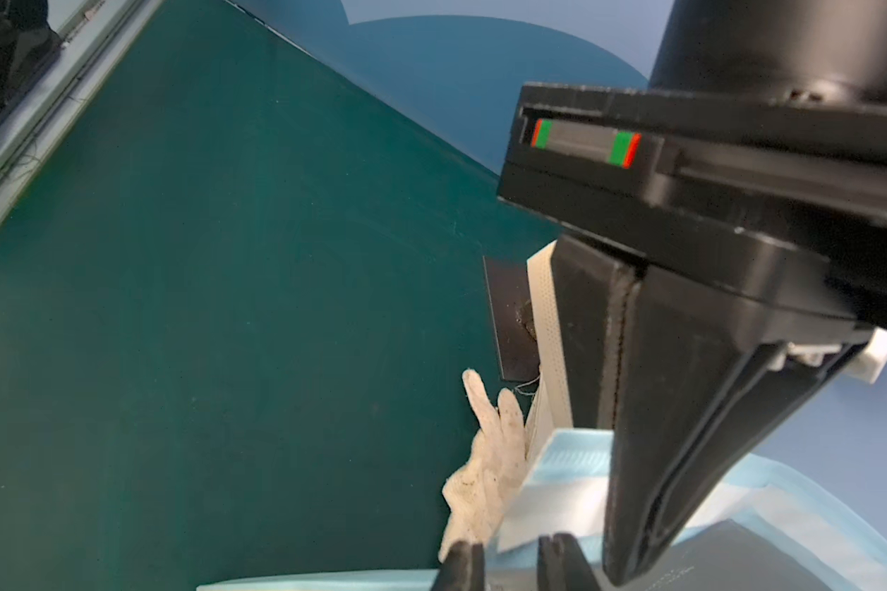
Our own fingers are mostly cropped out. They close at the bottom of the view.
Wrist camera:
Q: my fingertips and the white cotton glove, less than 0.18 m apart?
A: no
